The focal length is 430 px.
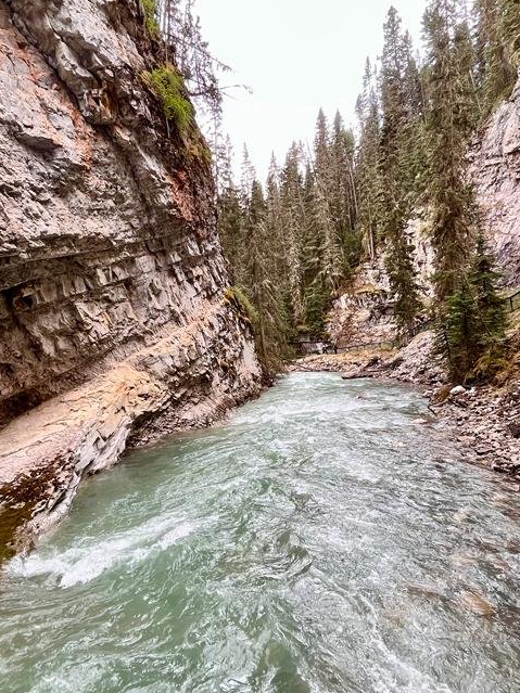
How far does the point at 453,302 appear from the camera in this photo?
15.4 m

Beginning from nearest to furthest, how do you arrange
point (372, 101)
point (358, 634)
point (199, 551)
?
point (358, 634) < point (199, 551) < point (372, 101)

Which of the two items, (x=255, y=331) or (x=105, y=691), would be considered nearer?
(x=105, y=691)

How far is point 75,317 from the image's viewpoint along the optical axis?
1100cm

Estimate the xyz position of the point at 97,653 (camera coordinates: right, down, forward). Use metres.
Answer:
(-1.87, 3.49, 4.61)

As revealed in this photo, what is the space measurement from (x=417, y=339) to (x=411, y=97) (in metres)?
33.0

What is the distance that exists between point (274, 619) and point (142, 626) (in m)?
1.61

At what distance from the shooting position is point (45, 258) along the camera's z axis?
9417mm

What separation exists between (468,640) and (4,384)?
381 inches

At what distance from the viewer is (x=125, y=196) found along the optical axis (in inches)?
485

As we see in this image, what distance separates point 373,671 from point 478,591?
1925 mm

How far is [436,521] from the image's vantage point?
731cm

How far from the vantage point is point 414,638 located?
4.82 m

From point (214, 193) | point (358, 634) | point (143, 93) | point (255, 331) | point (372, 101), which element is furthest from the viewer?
point (372, 101)

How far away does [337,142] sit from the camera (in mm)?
52982

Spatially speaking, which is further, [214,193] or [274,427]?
[214,193]

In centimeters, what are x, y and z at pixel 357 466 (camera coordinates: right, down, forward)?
(215, 275, 995)

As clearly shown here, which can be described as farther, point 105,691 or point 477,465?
point 477,465

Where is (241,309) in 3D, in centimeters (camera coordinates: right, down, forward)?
(-112, -194, 2259)

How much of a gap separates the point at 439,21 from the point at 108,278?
24147 mm

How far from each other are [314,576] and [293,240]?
1719 inches

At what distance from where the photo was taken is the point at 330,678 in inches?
170

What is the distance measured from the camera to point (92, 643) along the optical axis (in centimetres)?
475
